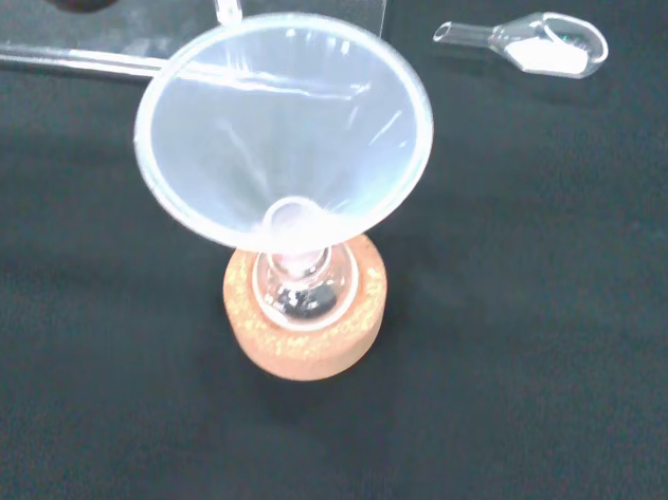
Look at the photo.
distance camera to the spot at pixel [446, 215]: 36 cm
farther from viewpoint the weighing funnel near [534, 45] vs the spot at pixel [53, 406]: the weighing funnel near [534, 45]
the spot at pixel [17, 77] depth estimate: 42 cm
